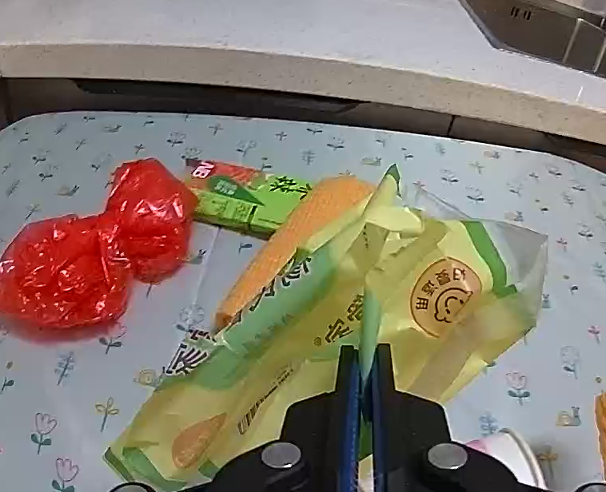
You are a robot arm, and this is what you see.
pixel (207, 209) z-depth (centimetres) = 36
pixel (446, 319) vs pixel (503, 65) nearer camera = pixel (446, 319)
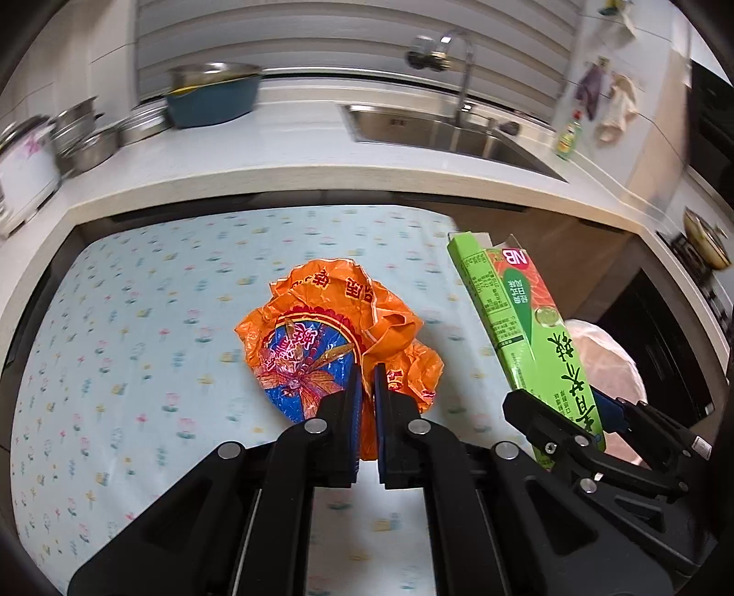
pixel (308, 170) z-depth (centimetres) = 37
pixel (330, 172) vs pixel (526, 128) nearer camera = pixel (330, 172)
